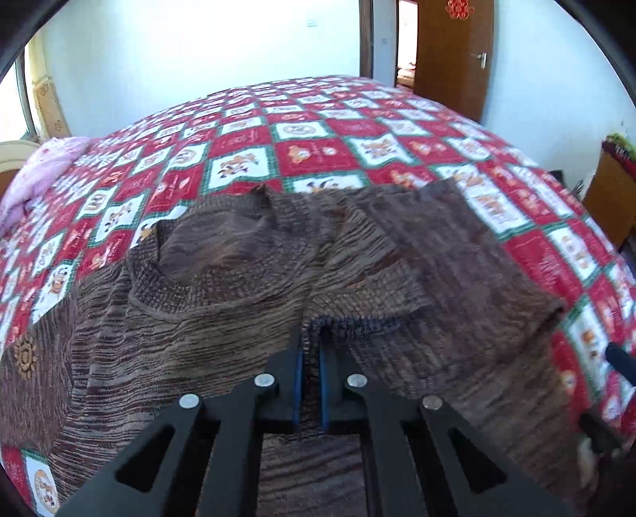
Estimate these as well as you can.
[request] If you measured straight from pixel column 199, row 223 to the bed at pixel column 318, row 151 with a ruler, what would you get?
[A] 36.5 cm [B] 18.9 cm
[reply] B
[request] distance from camera to the bed at pixel column 318, row 151?
[A] 29.4 cm [B] 19.9 cm [C] 9.2 cm [D] 13.5 cm
[reply] A
[request] Tell me the distance from the viewpoint to pixel column 199, row 223.
[A] 19.0 cm [B] 72.7 cm [C] 9.7 cm [D] 37.2 cm
[reply] A
[request] How far away does pixel column 465, row 188 sit from the point where this was shot?
[A] 24.3 cm [B] 12.6 cm
[reply] A
[request] Does pixel column 509, row 233 sit beyond the 8.2 cm mark from the camera?
[A] No [B] Yes
[reply] B
[request] how far away is pixel column 402, row 352 from the camera in this shot
[A] 18.0 cm [B] 8.2 cm [C] 12.2 cm
[reply] C
[request] How far back from the lens is pixel column 125, row 164?
[A] 59.2 cm [B] 138.2 cm [C] 90.5 cm [D] 38.7 cm
[reply] D
